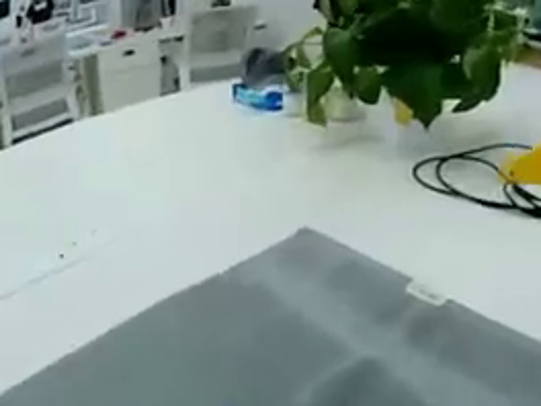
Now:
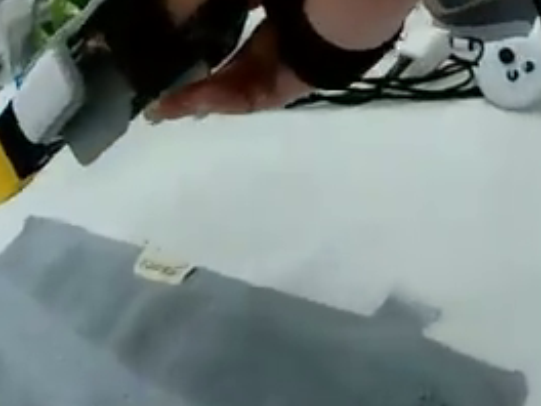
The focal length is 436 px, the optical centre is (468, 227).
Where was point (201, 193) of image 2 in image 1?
[445, 254]
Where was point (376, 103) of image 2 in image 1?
out of view
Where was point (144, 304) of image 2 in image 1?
[418, 311]
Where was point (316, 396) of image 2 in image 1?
[520, 378]
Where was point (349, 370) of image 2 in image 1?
[535, 368]
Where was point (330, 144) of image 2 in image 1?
[526, 244]
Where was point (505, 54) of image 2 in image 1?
out of view
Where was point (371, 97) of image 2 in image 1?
out of view
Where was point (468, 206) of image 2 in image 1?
out of view
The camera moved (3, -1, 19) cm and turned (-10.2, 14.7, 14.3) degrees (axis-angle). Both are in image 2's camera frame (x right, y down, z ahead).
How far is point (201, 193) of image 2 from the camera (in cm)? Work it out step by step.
Match in image 1: (445, 254)
Lens distortion: too large to triangulate
Depth ≈ 23.8 cm
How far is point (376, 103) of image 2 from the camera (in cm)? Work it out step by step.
Match in image 1: out of view, so can't triangulate
Depth ≈ 35.5 cm
